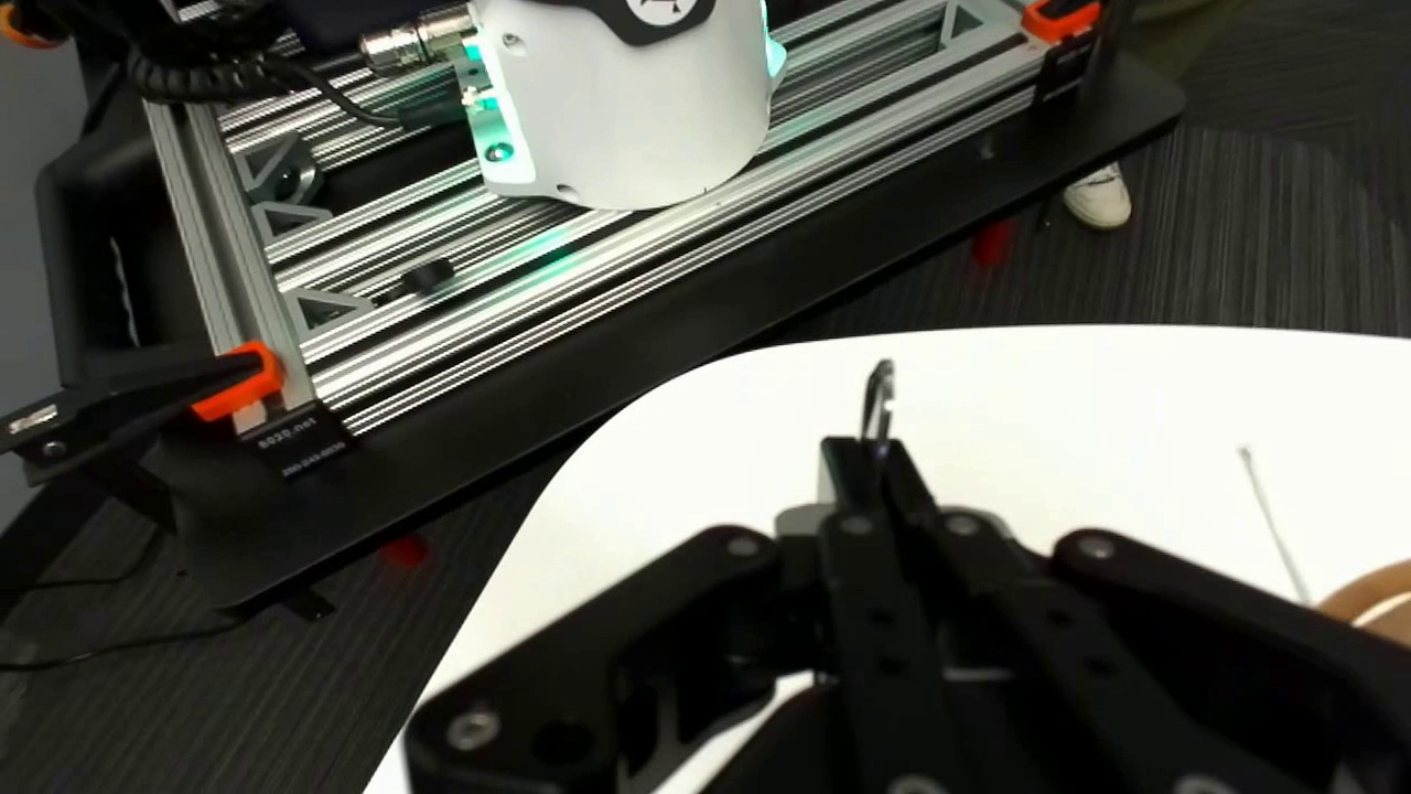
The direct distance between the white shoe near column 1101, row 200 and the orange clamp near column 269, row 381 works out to 128.5 centimeters.
